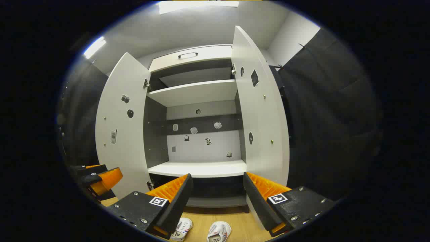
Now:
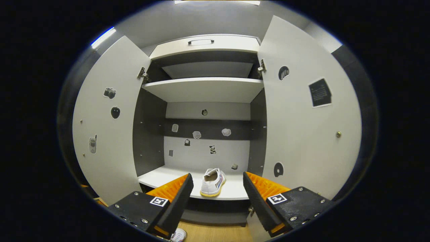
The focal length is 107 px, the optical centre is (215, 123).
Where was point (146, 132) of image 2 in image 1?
[153, 131]
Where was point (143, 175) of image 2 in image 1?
[152, 167]
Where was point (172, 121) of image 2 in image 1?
[173, 122]
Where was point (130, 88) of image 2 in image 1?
[139, 95]
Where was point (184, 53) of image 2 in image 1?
[176, 66]
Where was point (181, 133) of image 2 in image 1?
[181, 131]
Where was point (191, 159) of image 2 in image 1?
[191, 152]
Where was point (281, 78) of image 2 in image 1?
[242, 76]
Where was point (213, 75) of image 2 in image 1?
[201, 80]
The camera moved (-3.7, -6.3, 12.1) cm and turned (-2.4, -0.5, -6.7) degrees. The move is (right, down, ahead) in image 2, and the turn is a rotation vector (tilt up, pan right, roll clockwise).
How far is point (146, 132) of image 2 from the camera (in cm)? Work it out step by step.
Same point in image 1: (153, 131)
Lens distortion: too large to triangulate
Depth ≈ 41.8 cm
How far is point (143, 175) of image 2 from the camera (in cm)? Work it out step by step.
Same point in image 1: (152, 167)
Lens distortion: too large to triangulate
Depth ≈ 35.8 cm
